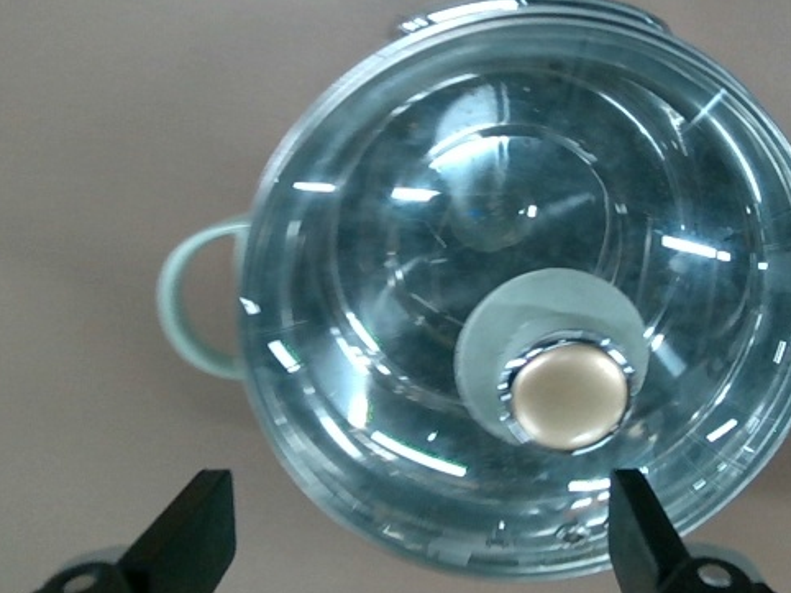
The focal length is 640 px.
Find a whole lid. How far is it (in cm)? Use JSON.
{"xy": [530, 316], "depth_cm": 21.2}
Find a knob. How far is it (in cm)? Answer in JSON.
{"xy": [565, 393], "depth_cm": 19.9}
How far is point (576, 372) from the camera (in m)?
0.198
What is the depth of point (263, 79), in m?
0.357
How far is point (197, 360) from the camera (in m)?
0.271
